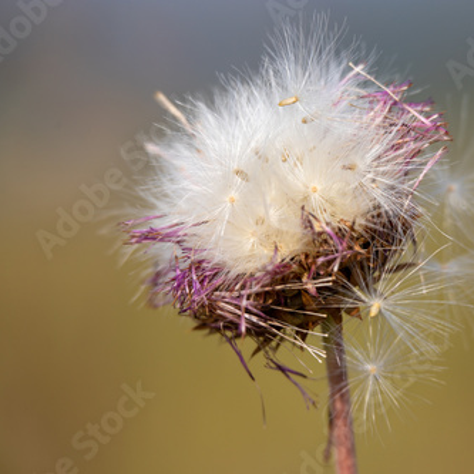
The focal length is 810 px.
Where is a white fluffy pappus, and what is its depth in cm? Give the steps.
Position in the image: (281, 155)
Edges: (155, 246), (383, 90)
Size in the image = sqrt((383 - 155)**2 + (246 - 90)**2) = 276 px
True size ~ 4.2 cm
Distance from the camera = focal length * true size / size in the image = 810 * 4.2 / 276 = 12.3 cm
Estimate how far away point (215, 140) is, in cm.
13.0
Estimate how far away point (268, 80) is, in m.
0.133
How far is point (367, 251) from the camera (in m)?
0.118
